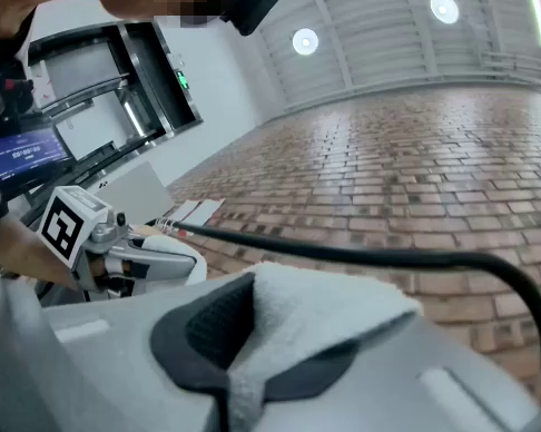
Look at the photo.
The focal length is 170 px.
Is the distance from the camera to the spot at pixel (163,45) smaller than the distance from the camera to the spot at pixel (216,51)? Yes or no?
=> Yes.
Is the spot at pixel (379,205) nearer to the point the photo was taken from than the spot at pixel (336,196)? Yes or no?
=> Yes.
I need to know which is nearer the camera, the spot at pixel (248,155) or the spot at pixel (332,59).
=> The spot at pixel (248,155).
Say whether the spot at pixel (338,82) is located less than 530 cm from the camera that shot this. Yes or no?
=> Yes.
